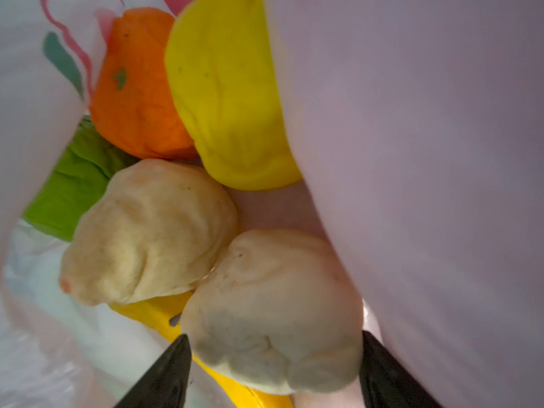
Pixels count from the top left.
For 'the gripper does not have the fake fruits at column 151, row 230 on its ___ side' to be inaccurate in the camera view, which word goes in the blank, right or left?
left
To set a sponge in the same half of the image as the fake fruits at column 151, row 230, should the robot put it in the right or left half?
left
